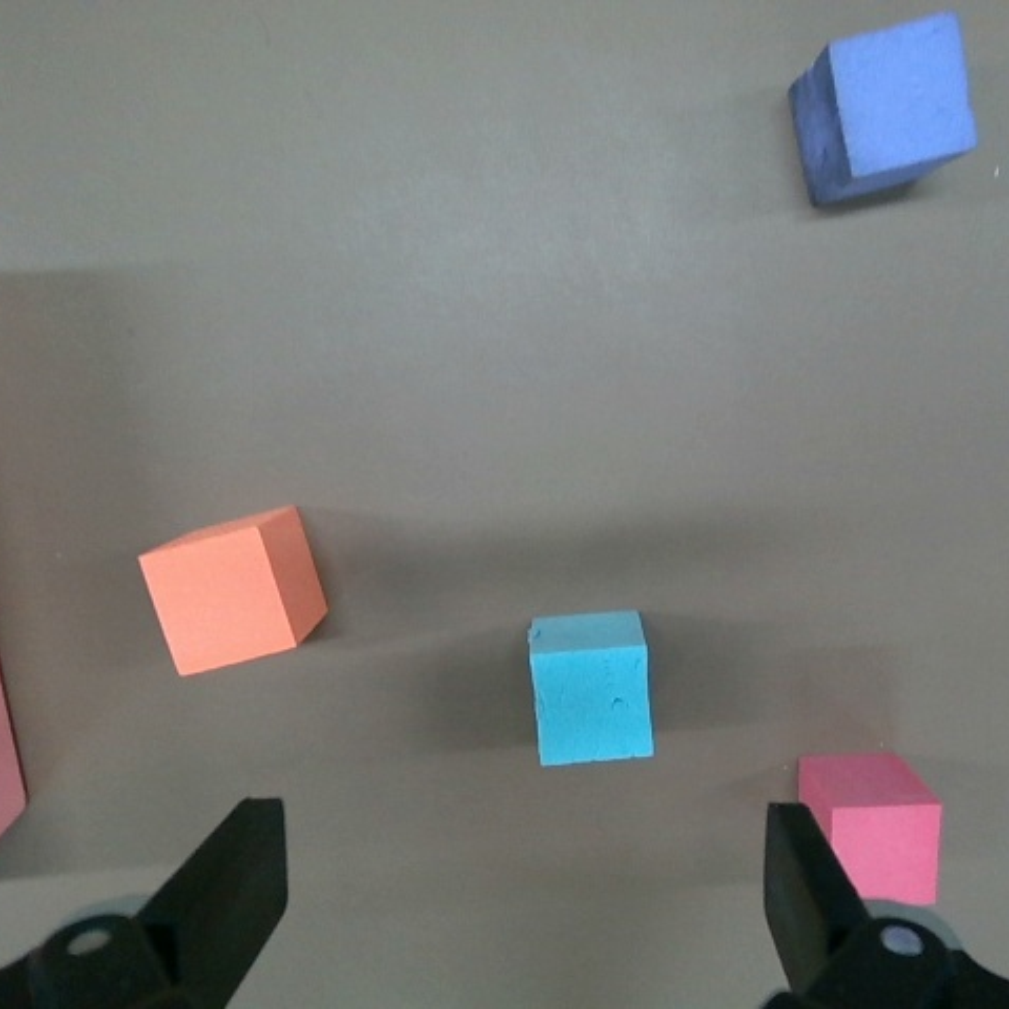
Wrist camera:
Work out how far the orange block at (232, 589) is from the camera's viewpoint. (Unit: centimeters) The camera sees the orange block at (232, 589) at a depth of 38.6 centimeters.
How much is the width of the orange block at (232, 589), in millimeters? The orange block at (232, 589) is approximately 79 millimeters in width.
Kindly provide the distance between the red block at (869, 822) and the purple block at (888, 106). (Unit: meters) In the real scene, the red block at (869, 822) and the purple block at (888, 106) are separated by 0.349 meters, point to point.
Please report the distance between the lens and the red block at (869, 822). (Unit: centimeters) The camera sees the red block at (869, 822) at a depth of 42.3 centimeters.
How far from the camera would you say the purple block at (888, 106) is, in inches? In this image, the depth of the purple block at (888, 106) is roughly 14.1 inches.
